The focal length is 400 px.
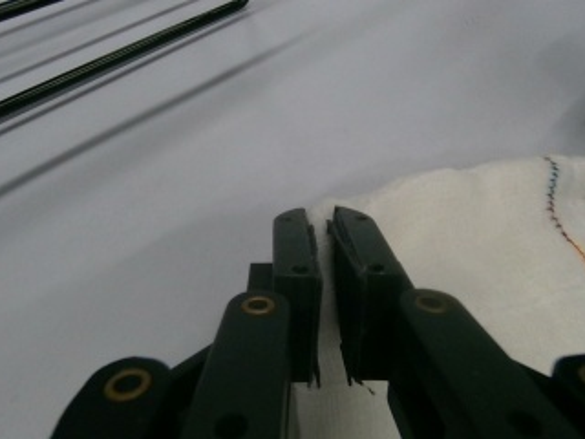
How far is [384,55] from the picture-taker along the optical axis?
0.177 m

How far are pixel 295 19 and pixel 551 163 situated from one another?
4.60 inches

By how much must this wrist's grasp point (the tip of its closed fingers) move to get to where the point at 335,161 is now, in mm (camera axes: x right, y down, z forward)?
(10, -29, 33)

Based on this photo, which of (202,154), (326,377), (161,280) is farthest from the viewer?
(202,154)

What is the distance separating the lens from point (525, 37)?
8.15 inches

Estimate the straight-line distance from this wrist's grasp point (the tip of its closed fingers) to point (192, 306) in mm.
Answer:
39

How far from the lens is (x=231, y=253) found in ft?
0.406

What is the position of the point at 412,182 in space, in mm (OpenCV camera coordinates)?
(34, -11, 114)

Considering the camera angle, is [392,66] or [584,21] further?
[584,21]

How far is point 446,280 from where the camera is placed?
0.341 ft

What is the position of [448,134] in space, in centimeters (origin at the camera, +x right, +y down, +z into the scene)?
(6.4, -3.5, 16.6)

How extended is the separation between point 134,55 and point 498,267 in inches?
5.58

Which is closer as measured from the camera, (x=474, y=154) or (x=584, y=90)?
(x=474, y=154)

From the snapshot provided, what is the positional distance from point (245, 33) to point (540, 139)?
0.135 meters

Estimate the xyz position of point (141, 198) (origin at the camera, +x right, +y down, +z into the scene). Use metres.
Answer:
(-0.048, -0.007, 0.125)

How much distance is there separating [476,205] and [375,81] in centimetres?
8.0

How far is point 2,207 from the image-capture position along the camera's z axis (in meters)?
0.114

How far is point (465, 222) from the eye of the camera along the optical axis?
11.1 cm

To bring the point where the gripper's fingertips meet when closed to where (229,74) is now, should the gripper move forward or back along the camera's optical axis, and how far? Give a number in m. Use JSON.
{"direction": "forward", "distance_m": 0.040}

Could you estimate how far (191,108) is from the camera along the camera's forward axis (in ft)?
0.468

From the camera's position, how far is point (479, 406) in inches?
1.95

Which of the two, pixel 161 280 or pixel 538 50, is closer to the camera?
pixel 161 280

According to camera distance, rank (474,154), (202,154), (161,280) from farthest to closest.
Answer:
(474,154) → (202,154) → (161,280)

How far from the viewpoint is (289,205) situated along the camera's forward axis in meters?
0.136

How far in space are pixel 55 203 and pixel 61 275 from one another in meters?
0.023

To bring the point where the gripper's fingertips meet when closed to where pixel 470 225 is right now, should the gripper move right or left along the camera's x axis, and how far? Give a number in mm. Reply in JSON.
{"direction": "right", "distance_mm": 44}

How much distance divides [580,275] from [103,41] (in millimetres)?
174
